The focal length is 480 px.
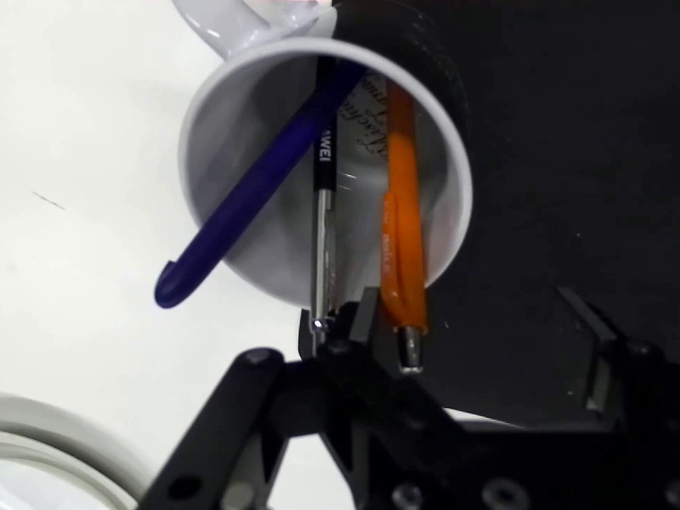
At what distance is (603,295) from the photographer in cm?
25.0

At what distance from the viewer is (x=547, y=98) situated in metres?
0.207

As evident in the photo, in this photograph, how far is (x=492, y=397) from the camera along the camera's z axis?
306mm

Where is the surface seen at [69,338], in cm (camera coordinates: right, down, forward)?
(-20.1, 6.3, 37.5)

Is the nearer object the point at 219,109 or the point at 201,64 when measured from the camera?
the point at 219,109

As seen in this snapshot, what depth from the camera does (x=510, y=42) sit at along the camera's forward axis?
0.199 m

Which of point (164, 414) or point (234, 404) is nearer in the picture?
point (234, 404)

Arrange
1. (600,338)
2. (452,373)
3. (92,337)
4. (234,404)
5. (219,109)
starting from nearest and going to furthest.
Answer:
(234,404)
(600,338)
(219,109)
(452,373)
(92,337)

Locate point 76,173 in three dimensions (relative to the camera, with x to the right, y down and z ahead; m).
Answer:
(-0.151, -0.047, 0.290)

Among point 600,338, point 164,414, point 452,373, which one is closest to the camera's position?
point 600,338

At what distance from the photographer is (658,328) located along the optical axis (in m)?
0.253

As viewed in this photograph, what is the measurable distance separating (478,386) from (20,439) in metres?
0.394

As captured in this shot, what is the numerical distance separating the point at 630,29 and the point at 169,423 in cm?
40.6

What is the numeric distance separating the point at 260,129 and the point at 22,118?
0.169 meters

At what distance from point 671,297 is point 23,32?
35.5 centimetres

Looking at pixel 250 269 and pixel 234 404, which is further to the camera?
pixel 250 269

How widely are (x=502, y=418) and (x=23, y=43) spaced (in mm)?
348

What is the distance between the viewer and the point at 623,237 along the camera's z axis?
231mm

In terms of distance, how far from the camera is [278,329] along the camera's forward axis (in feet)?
1.054

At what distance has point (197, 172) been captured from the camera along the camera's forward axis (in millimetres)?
162

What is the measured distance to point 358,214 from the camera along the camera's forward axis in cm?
22.7

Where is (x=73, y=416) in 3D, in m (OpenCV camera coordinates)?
(-0.226, 0.138, 0.429)

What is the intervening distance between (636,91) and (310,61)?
138 millimetres
